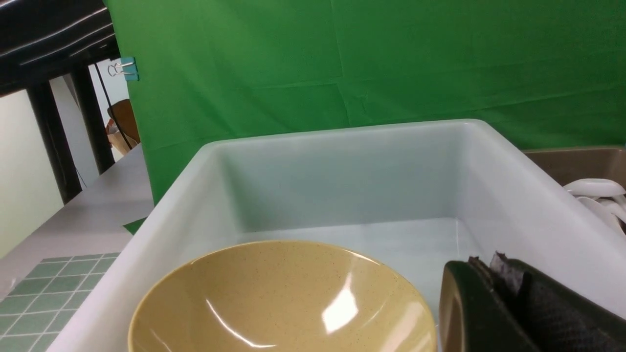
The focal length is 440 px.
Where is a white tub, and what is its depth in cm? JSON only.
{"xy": [424, 194], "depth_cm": 65.5}
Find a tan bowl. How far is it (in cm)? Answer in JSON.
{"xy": [272, 296], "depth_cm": 42.2}
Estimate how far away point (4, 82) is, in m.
0.79
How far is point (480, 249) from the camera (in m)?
0.58
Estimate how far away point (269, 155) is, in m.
0.64
